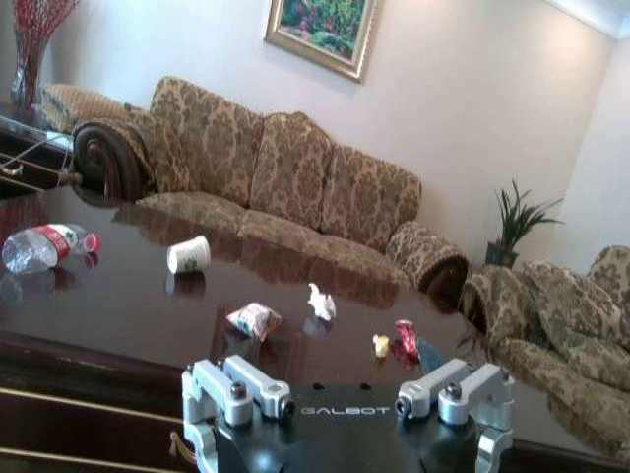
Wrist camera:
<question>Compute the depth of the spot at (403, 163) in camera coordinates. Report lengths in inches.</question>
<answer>Roughly 110 in.</answer>
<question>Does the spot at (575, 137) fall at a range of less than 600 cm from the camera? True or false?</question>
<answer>True.</answer>
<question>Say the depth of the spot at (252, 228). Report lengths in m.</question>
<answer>About 1.82 m.</answer>
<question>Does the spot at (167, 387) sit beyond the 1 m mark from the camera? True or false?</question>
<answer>False.</answer>
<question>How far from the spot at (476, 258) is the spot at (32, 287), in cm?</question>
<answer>About 313 cm apart.</answer>
